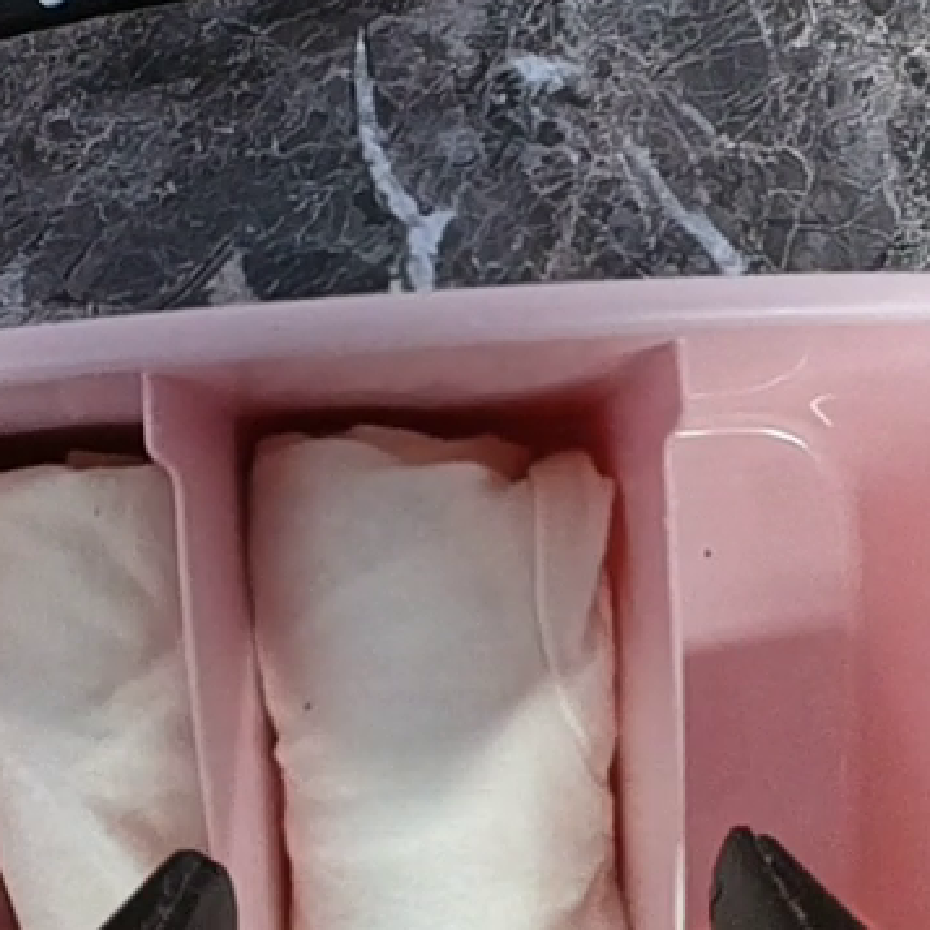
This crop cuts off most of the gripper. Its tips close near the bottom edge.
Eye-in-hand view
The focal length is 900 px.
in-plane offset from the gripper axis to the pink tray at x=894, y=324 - 4.9 cm to the right, then 5.8 cm up
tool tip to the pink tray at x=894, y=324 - 8.1 cm
